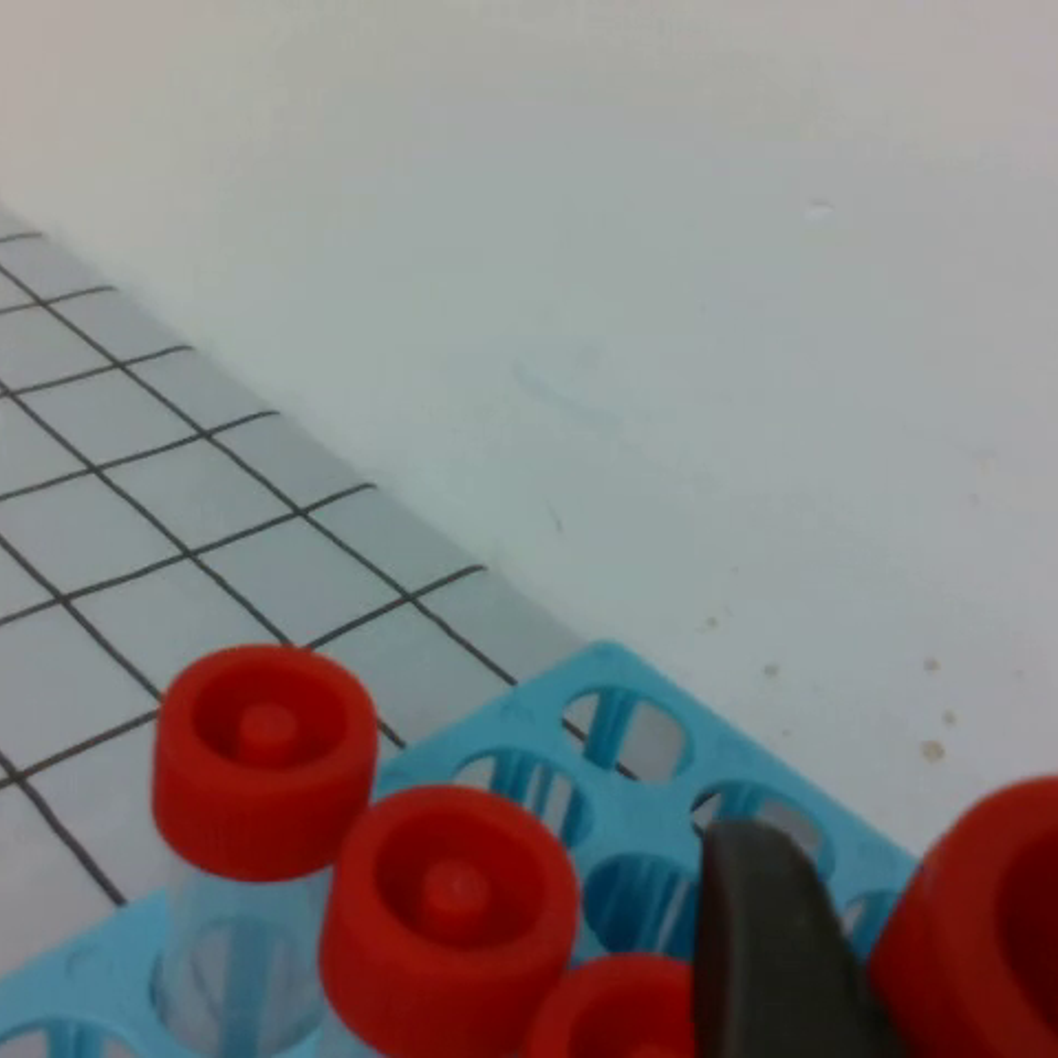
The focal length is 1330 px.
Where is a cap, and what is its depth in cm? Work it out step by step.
Position in the image: (267, 732)
Edges: (264, 646), (264, 880)
Size in pixels = 880 - 646 = 234 px
Real size ~ 3.1 cm
Distance from the camera = focal length * real size / size in pixels = 1330 * 3.1 / 234 = 17.6 cm
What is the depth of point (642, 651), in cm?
33.1
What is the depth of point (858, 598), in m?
0.28
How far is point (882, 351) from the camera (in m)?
0.26
